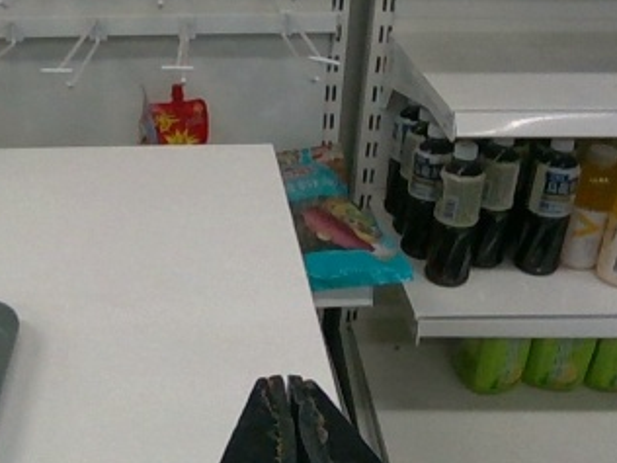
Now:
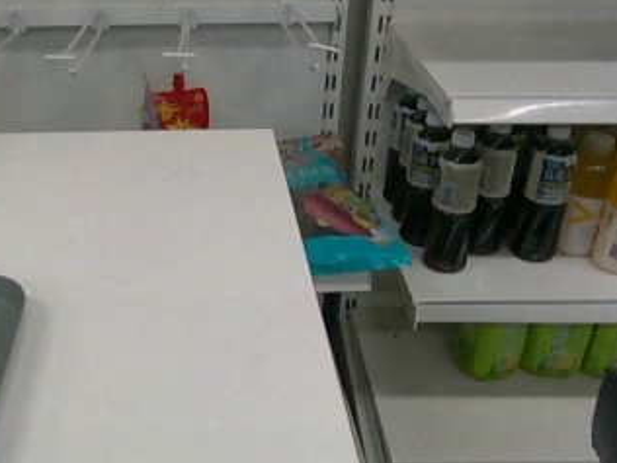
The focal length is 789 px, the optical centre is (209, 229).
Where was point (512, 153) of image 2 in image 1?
[515, 165]
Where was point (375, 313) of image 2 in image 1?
[377, 325]
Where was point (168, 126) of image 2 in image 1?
[167, 138]
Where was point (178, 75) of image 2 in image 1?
[177, 86]
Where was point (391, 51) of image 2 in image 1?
[392, 62]
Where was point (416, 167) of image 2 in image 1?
[418, 179]
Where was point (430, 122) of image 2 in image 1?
[432, 134]
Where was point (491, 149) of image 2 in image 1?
[493, 161]
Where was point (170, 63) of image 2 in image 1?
[169, 75]
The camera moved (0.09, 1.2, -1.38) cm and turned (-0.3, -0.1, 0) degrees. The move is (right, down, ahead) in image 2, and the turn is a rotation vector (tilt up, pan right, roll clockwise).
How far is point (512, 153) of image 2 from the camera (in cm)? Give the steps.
Match in image 1: (515, 165)
Lens distortion: small
With the camera's turn undone = (515, 165) rotated by (0.3, 0.1, 0) degrees = (517, 161)
Disparity in y = 161 - 153 = 8 px, too small to triangulate
Depth by eye ~ 107.2 cm
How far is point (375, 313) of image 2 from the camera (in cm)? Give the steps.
Match in image 1: (377, 325)
Lens distortion: small
With the camera's turn undone = (377, 325) rotated by (0.3, 0.1, 0) degrees = (378, 321)
Disparity in y = 321 - 313 = 8 px, too small to triangulate
Depth by eye ~ 144.5 cm
